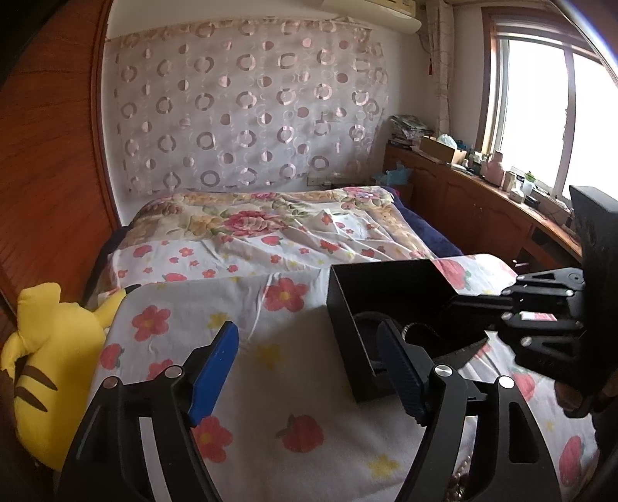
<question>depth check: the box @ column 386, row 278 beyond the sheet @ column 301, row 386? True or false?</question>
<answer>True.</answer>
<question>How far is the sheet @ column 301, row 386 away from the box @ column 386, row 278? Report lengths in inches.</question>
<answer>Approximately 5.9 inches.</answer>
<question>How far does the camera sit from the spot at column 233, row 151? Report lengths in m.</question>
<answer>Approximately 1.679 meters.</answer>
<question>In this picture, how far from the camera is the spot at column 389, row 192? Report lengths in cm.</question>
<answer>Approximately 131.9 centimeters.</answer>
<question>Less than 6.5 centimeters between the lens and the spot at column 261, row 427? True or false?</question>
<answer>False.</answer>
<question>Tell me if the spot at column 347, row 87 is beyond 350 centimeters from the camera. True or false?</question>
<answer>False.</answer>
